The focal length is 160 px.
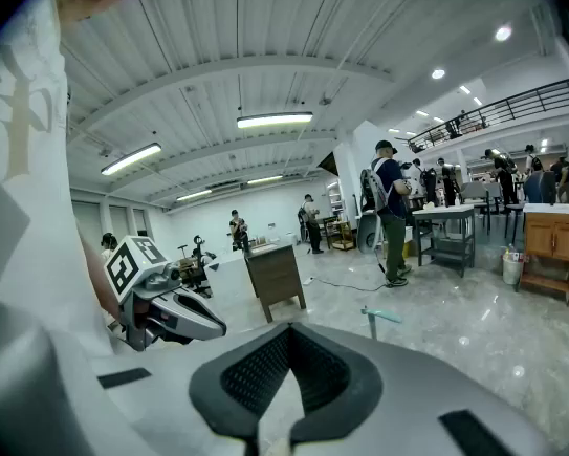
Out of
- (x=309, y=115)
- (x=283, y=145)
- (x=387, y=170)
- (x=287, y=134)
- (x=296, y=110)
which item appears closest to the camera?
(x=387, y=170)

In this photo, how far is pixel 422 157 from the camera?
214.50 inches

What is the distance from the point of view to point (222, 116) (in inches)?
91.83

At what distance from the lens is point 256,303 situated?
199.1 cm

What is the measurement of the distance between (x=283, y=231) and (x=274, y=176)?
1798mm

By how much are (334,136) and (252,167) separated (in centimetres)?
254.2

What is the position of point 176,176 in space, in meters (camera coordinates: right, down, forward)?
(-2.871, -1.416, 3.772)

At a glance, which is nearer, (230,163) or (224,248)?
(230,163)

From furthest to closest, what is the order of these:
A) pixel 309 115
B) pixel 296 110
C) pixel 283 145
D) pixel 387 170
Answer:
pixel 283 145
pixel 296 110
pixel 309 115
pixel 387 170

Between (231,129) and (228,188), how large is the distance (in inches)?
97.85

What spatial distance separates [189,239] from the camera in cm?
492.4

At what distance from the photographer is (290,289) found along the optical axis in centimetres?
156.1

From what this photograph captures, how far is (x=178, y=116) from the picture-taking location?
1962 mm

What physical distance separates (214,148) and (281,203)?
2.737 m

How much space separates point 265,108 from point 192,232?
4315 millimetres

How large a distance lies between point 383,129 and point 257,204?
524.2cm

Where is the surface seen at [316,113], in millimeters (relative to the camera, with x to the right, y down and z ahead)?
(606, -2250, 2763)

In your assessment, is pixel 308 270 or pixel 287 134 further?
pixel 287 134

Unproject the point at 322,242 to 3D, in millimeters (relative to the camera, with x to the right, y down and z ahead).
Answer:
(1287, 495, 5302)

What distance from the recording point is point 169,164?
9.371 feet

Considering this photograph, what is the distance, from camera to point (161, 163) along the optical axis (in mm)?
2822

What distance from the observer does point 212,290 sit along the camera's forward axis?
2.513 meters
